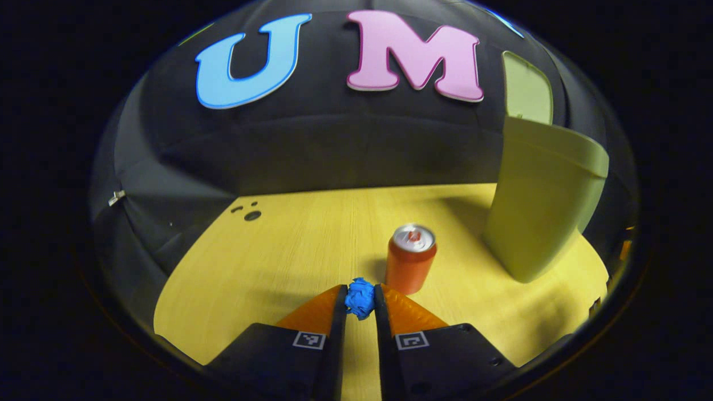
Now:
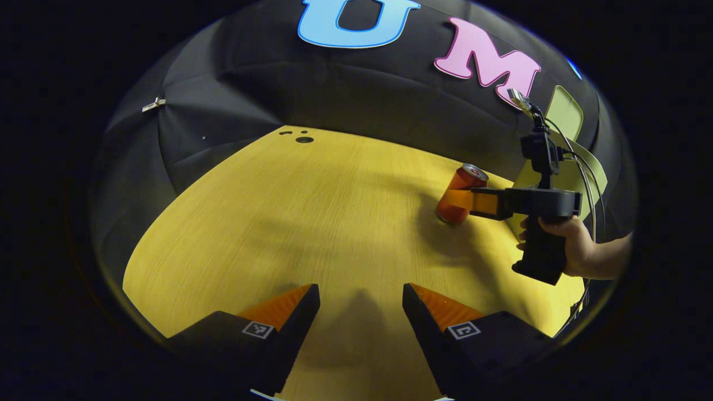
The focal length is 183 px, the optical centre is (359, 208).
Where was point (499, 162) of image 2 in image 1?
[474, 170]
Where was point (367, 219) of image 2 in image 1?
hidden
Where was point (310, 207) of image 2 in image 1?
[253, 302]
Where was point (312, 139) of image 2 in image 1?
[260, 212]
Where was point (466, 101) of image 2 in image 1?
[405, 115]
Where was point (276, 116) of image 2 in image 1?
[225, 190]
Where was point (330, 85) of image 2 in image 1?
[255, 148]
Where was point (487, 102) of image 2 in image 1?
[431, 107]
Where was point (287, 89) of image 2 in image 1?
[221, 162]
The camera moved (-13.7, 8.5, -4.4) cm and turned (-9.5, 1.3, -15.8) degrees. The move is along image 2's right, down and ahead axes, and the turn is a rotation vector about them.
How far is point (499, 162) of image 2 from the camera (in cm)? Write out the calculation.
In image 1: (474, 170)
Lens distortion: too large to triangulate
Estimated depth: about 52.5 cm
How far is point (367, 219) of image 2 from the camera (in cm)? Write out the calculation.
In image 1: hidden, so can't triangulate
Estimated depth: about 29.1 cm
